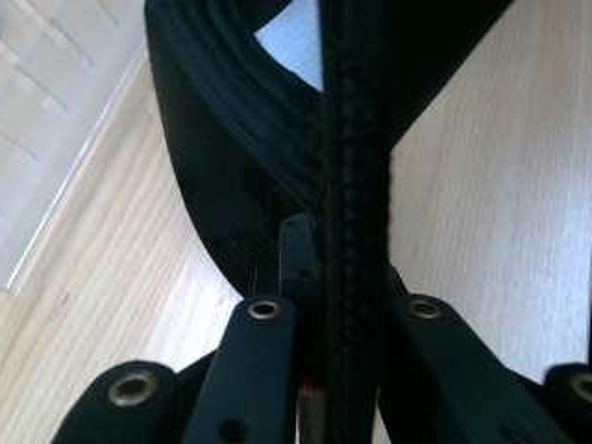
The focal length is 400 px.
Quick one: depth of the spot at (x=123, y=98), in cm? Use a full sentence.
The camera is separated from the spot at (x=123, y=98) by 30.1 centimetres.
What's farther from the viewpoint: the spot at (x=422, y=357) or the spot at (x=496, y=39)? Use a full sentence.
Given the spot at (x=422, y=357) and the spot at (x=496, y=39), the farther one from the lens is the spot at (x=496, y=39).
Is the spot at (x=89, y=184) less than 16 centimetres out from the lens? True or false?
false
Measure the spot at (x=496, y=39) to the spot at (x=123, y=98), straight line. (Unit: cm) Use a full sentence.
distance from the spot at (x=496, y=39) to the spot at (x=123, y=98) is roughly 29.3 centimetres
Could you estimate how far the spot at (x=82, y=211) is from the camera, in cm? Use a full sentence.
Seen from the camera, the spot at (x=82, y=211) lies at a depth of 26.6 centimetres.
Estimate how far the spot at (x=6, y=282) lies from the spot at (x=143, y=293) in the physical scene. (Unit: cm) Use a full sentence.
The 3D distance between the spot at (x=143, y=293) and the spot at (x=6, y=282) comes to 7.5 centimetres.
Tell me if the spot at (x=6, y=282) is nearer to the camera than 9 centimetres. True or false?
false
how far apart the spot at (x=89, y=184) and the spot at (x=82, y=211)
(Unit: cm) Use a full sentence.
The segment joining the spot at (x=89, y=184) and the spot at (x=82, y=211) has a length of 3.1 centimetres.
